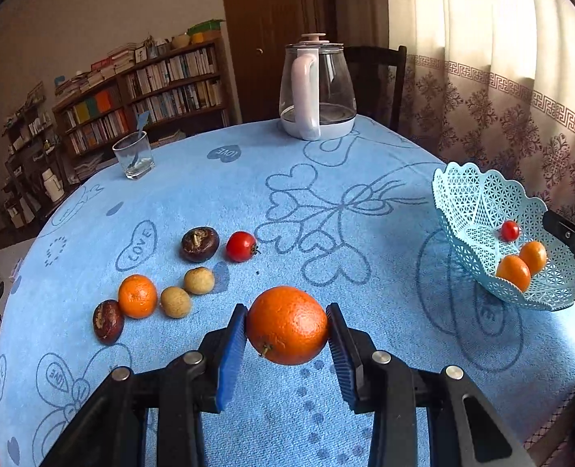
The bookshelf at (x=142, y=96) is how far from the camera? Answer in centimeters. Return JSON. -> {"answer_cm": 148.1}
The tangerine at (x=137, y=296) is how far from the camera? Answer in centimeters. Return JSON. -> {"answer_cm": 18.3}
The blue tablecloth at (x=370, y=262) is how far from the camera? Answer in centimeters. Return JSON. -> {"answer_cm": 22.3}
The red tomato at (x=241, y=246) is how far from the camera? Answer in centimeters. Return JSON. -> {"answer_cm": 22.9}
The pale blue lattice basket at (x=471, y=205) is how far from the camera? Answer in centimeters. Return JSON. -> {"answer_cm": 25.5}
Pixel (x=362, y=235) is how far from the camera? Answer in centimeters. Return JSON. -> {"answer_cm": 24.9}
Does pixel (x=74, y=212) appear closer to the camera than pixel (x=249, y=275) in this picture? Return JSON. -> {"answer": false}
What is the depth value of pixel (x=318, y=406)? Answer in centimeters. Return JSON. -> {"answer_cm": 13.4}
